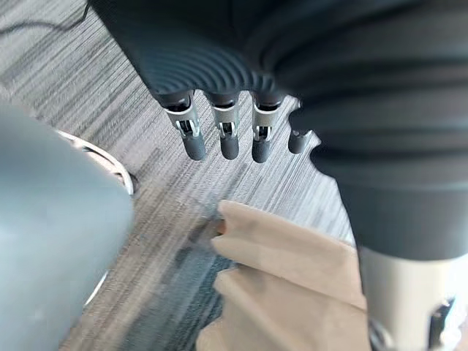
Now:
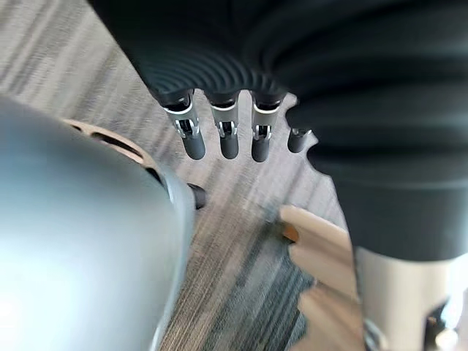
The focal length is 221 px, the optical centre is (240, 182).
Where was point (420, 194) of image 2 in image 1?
on the gripper
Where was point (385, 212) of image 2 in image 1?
on the gripper
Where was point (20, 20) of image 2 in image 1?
out of view
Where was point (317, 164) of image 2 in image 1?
on the gripper
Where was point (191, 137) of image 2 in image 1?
on the gripper
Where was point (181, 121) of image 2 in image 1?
on the gripper
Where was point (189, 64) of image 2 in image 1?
on the gripper
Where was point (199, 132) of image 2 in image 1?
on the gripper
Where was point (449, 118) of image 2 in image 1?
on the gripper
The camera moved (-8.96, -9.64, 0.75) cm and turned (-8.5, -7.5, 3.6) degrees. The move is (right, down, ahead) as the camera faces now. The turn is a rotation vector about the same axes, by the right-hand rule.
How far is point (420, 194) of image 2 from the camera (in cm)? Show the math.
In image 1: it moves with the camera, so can't triangulate
Estimated depth ≈ 5.2 cm
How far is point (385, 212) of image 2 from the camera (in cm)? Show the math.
In image 1: it moves with the camera, so can't triangulate
Estimated depth ≈ 6.0 cm
